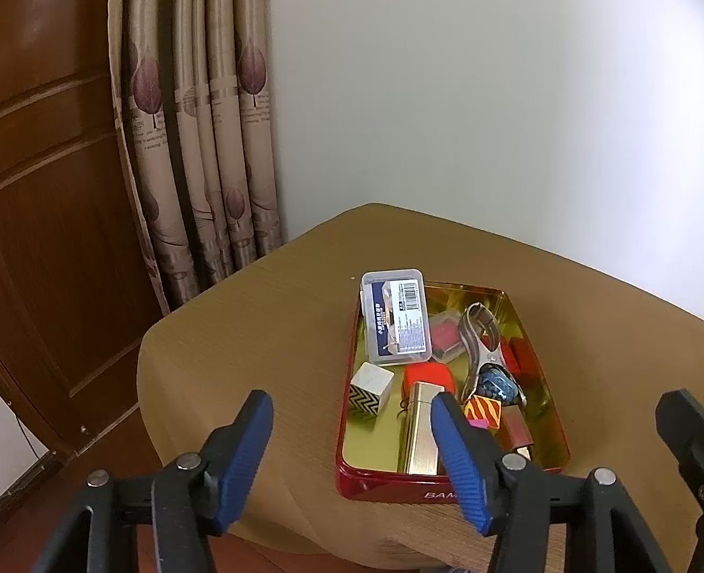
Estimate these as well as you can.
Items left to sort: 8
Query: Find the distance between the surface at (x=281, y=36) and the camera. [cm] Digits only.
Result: 69.3
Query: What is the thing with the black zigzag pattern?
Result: It is a small cube-shaped block.
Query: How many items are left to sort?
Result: 8 items
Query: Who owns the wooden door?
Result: I can't tell from the photo who owns the door.
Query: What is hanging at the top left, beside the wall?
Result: It is a beige curtain with a purple leaf-like print.
